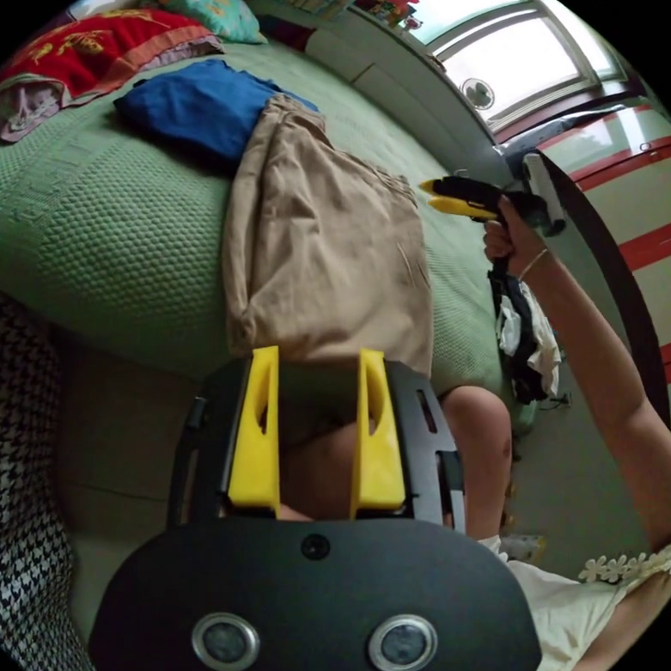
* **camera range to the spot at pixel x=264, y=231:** 239 millimetres
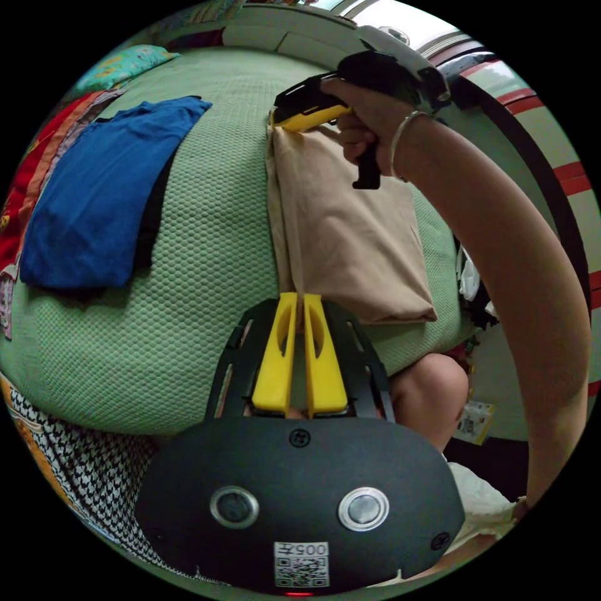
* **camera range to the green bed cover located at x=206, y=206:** 181 millimetres
